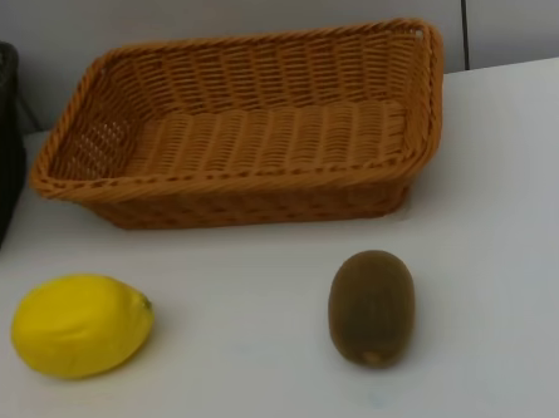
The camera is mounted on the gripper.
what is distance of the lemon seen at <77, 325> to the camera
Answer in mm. 450 millimetres.
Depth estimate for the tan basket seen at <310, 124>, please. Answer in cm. 64.4 centimetres.
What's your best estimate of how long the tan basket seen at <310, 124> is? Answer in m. 0.293 metres.
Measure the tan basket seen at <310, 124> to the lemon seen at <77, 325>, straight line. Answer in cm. 27.9 centimetres.
